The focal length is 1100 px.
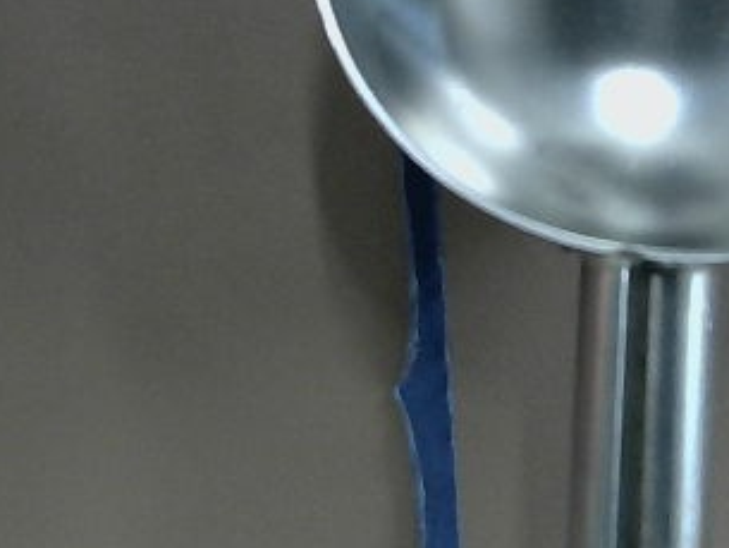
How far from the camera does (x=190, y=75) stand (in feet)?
0.628

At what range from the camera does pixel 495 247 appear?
0.626 ft

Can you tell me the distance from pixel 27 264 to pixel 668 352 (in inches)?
4.36

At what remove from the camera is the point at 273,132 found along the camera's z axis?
19.1 centimetres

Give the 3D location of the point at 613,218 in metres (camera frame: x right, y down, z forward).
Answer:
(0.037, -0.008, 0.163)

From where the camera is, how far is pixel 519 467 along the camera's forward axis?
0.642 feet

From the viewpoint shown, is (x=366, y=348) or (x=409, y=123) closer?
(x=409, y=123)

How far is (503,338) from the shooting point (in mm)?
193

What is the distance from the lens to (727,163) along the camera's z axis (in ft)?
0.535

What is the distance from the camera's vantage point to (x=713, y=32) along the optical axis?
6.46 inches

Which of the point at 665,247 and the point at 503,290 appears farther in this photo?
the point at 503,290

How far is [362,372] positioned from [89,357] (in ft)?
0.157

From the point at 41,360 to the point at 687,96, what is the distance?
4.68 inches

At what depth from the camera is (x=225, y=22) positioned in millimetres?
190

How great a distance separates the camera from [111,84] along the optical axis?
0.193 meters

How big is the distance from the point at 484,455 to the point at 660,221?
0.057 meters

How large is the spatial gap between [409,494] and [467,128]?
0.070 m

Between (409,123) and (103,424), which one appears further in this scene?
(103,424)

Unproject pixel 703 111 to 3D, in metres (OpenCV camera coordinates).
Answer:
(0.052, -0.025, 0.164)

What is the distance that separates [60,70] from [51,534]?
0.267 feet

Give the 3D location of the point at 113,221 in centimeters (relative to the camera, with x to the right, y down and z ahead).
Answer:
(-4.3, -0.9, 19.6)
